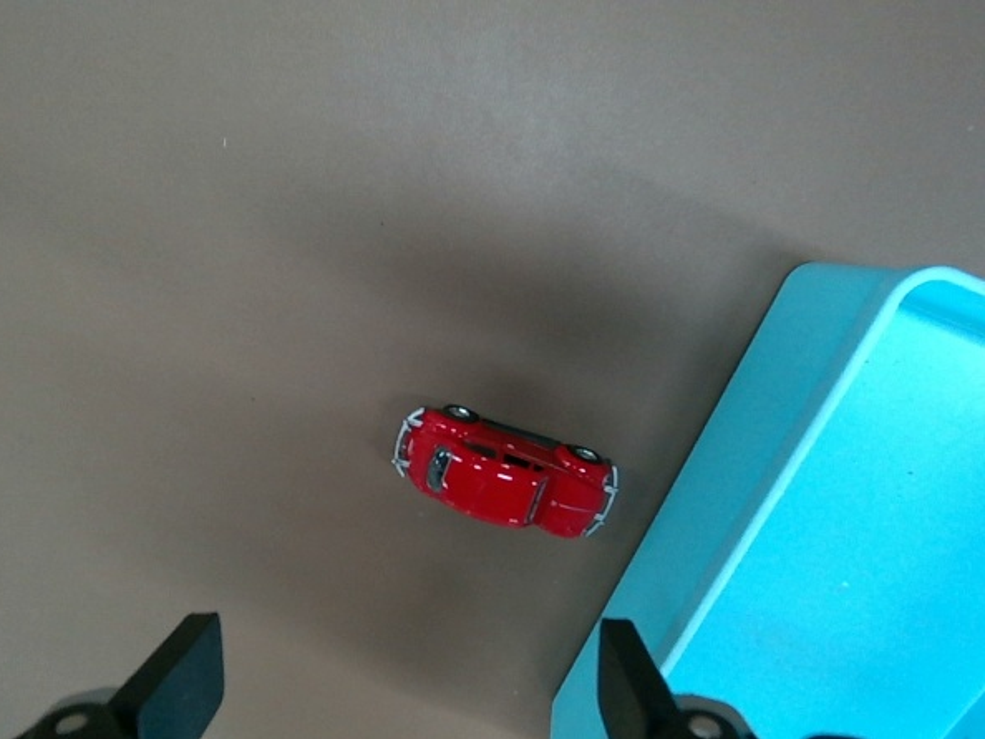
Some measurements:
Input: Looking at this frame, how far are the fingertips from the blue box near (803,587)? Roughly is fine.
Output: 28 centimetres
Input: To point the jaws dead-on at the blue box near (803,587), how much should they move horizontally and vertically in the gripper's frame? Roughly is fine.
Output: 20 centimetres right, 7 centimetres down
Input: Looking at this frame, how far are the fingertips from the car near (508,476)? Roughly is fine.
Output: 15 centimetres
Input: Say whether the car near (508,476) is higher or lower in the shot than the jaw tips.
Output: higher
